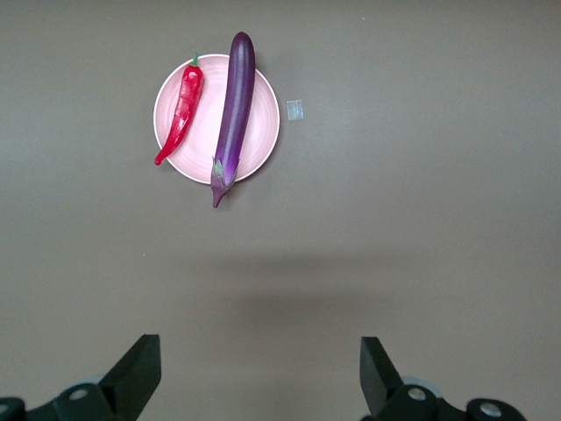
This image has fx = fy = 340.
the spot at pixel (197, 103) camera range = 53.9 centimetres
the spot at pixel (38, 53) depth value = 55.4 centimetres
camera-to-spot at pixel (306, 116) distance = 53.9 centimetres
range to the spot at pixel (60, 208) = 58.0 centimetres
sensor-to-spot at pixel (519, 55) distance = 50.8 centimetres
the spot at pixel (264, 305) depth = 57.5 centimetres
